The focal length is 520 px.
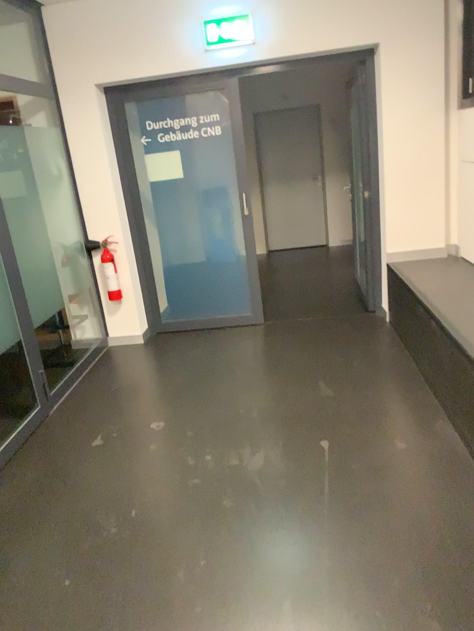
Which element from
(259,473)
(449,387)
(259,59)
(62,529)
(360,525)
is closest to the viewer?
(360,525)

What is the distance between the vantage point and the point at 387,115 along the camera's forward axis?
379cm

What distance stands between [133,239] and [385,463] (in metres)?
2.82

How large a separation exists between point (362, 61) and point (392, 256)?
4.81 ft

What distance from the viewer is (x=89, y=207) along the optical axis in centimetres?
415

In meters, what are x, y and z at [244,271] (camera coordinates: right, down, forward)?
(0.07, -0.32, 4.42)

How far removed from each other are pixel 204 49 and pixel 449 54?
1.72m

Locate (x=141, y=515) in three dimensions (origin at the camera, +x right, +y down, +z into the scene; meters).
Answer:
(-0.41, 0.90, 2.27)

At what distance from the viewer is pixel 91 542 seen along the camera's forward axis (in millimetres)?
2137

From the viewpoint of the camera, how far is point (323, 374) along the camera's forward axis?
11.2 ft

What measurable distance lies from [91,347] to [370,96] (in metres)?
2.94

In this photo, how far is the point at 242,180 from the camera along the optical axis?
13.9 feet

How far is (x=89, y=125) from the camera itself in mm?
3965

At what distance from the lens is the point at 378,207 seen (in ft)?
13.0

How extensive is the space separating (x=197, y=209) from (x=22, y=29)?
179 centimetres

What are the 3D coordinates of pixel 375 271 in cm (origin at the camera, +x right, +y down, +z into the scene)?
(116, -31, 435)

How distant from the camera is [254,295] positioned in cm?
451

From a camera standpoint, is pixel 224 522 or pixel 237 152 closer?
pixel 224 522

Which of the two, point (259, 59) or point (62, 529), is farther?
point (259, 59)

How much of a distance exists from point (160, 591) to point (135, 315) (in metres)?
2.82

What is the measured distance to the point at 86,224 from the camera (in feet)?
13.7

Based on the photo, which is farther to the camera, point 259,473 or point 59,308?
point 59,308

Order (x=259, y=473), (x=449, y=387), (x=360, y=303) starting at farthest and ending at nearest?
(x=360, y=303)
(x=449, y=387)
(x=259, y=473)
